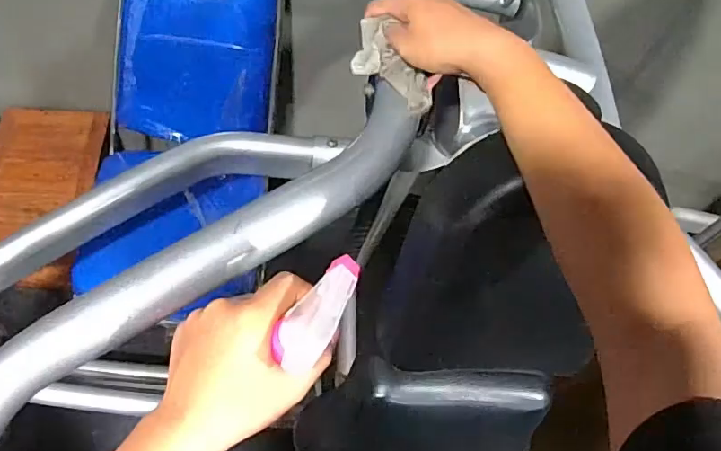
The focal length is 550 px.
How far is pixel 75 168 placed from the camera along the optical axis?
1.22 meters

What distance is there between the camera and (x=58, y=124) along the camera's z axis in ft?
4.09

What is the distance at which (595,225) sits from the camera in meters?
0.30

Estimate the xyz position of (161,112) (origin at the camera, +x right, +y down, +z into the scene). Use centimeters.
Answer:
(-41.9, -24.7, 111.0)

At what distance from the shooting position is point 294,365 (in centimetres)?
32.3

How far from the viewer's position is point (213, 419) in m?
0.31

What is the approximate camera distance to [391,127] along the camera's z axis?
1.629ft

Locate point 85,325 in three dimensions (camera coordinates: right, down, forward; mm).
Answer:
(-211, 77, 383)

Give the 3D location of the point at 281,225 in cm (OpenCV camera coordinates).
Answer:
(-6.4, 0.0, 44.7)

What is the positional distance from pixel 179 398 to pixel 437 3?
34.0 cm

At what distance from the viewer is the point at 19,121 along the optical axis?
120.9cm

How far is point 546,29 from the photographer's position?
27.06 inches

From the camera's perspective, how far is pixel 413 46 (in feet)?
1.36
